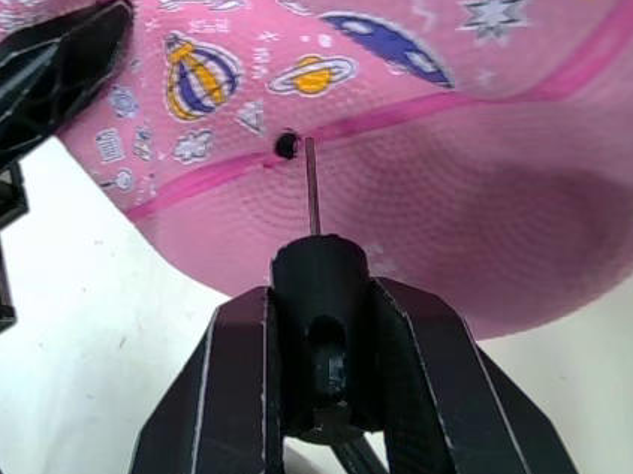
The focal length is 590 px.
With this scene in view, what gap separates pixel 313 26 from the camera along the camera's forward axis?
0.12 m

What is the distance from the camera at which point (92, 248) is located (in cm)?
36.5

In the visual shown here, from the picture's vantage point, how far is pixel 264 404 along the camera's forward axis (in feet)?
0.21

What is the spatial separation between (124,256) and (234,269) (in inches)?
7.76

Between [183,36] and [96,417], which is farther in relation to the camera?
[96,417]

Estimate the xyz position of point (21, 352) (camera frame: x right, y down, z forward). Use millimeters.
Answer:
(-206, 80, 392)

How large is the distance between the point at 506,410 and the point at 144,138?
0.13 meters

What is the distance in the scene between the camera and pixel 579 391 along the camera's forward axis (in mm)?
174

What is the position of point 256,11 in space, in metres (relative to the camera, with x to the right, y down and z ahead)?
(-0.013, -0.049, 0.131)

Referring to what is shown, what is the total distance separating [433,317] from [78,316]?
0.32 metres

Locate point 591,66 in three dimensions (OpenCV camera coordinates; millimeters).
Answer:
(41, -25, 93)

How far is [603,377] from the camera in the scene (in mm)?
171

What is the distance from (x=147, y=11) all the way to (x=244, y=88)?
0.03 metres

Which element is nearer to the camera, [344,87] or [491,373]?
[491,373]

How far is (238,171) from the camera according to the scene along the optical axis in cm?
15.3

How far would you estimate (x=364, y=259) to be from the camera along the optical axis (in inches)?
4.01

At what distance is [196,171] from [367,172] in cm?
5.1

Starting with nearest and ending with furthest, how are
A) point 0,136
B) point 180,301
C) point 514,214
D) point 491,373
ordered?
point 491,373 → point 514,214 → point 0,136 → point 180,301

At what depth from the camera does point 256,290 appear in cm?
9.3

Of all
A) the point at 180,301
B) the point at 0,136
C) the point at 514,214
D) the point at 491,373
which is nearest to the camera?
the point at 491,373

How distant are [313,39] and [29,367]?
1.136 ft

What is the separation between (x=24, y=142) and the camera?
166 mm

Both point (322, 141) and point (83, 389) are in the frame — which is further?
point (83, 389)
